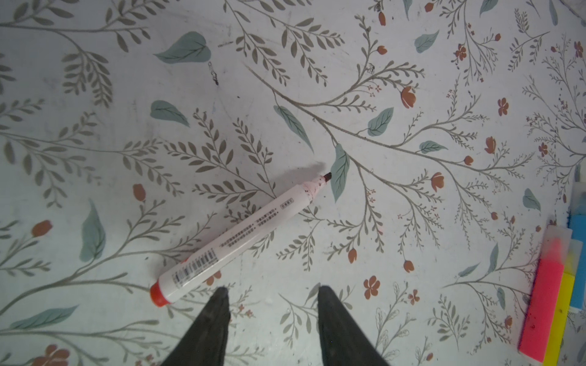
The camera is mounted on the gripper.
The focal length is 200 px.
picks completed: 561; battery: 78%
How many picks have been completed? 561 picks have been completed.
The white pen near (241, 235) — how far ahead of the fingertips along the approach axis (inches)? 1.4
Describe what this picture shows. A white marker with a red end lies on a white surface with a leafy floral pattern, with black gripper fingers at the bottom edge and some brightly coloured items at the right.
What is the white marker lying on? A leaf-patterned surface
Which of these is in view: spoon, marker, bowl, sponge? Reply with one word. Marker
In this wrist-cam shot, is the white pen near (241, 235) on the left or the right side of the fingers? left
